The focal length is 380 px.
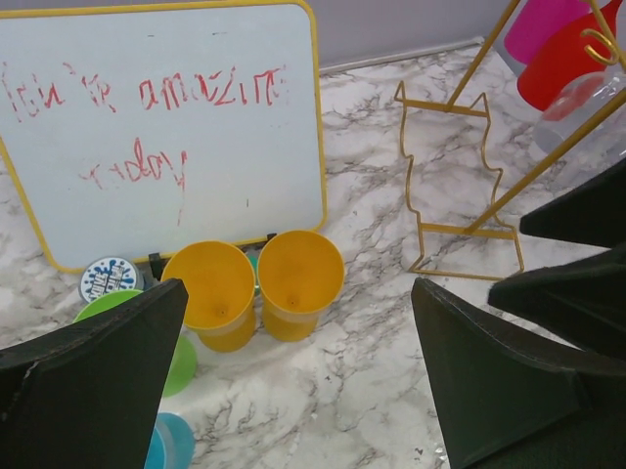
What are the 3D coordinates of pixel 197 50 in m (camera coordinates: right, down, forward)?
(-0.127, -0.202, 0.407)

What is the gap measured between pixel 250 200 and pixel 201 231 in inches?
2.90

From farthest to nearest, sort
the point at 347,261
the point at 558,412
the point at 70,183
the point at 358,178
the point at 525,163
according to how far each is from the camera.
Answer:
the point at 525,163 → the point at 358,178 → the point at 347,261 → the point at 70,183 → the point at 558,412

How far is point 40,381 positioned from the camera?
7.1 centimetres

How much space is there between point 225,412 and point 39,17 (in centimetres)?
45.5

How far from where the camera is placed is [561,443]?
0.063 m

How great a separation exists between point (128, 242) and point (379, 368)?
1.163 ft

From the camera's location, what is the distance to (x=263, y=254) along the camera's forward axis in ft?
1.208

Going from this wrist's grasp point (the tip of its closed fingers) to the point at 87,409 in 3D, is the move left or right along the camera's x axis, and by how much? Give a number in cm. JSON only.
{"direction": "left", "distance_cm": 4.5}

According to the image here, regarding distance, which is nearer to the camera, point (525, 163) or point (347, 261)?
point (347, 261)

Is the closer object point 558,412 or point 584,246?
point 558,412

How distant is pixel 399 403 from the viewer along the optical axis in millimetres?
479

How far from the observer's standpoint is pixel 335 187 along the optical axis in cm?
60.5

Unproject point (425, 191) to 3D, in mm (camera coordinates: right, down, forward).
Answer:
(179, -79, 625)

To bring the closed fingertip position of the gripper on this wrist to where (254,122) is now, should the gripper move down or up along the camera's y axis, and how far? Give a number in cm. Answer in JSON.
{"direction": "up", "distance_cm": 15.7}

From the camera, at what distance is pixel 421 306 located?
14.0 centimetres

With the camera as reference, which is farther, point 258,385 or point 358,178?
point 358,178

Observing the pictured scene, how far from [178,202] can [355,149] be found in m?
0.310

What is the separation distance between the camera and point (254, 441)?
44.0cm

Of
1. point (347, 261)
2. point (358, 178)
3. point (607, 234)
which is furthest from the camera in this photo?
point (358, 178)

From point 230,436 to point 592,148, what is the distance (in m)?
0.517

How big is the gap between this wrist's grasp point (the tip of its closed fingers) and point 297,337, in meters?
0.356

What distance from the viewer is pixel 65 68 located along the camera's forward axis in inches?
15.14

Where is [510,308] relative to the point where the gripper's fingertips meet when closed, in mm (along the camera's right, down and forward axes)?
(118, 21, 70)

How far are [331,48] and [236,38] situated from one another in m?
0.330

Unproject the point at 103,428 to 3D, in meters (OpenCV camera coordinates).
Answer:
(-0.052, 0.046, 0.092)

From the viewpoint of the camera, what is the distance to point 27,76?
37.9 cm
